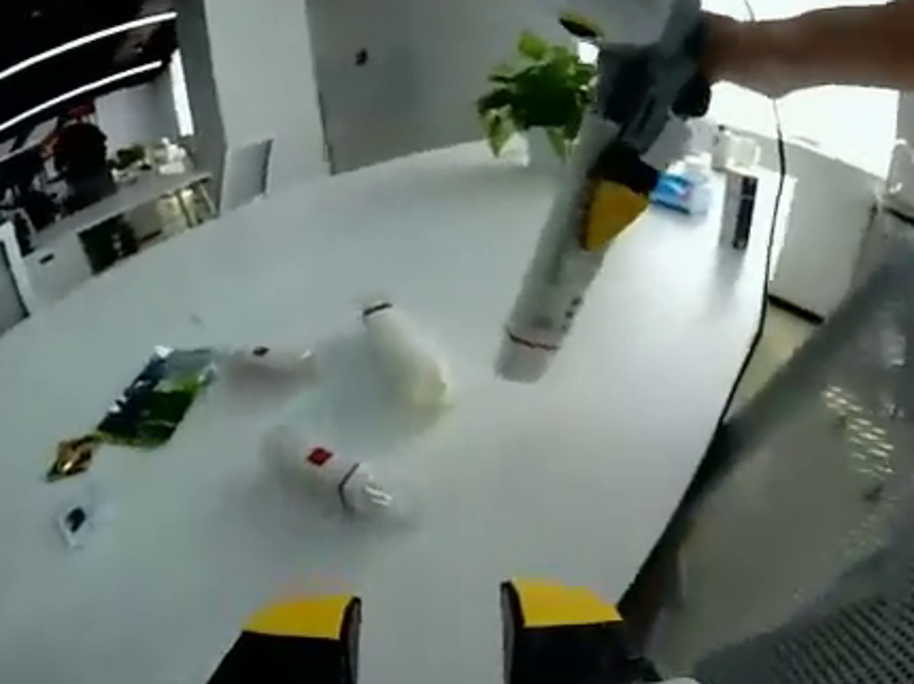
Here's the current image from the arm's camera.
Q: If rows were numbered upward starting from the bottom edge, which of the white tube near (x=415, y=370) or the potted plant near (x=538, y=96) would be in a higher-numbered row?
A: The potted plant
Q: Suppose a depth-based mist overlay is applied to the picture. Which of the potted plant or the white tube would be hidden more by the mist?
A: The potted plant
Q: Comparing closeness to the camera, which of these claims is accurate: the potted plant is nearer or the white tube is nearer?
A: The white tube is nearer
